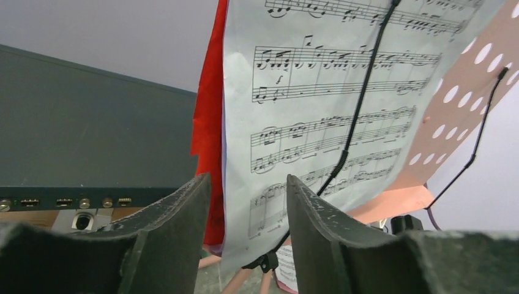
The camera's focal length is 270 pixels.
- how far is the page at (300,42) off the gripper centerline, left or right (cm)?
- From here, 2.6 cm to the right.
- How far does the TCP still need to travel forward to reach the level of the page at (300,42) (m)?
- Still 0.042 m.
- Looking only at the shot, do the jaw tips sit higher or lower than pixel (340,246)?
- The jaw tips are higher in the shot.
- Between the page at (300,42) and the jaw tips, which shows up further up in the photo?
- The page at (300,42) is further up in the photo.
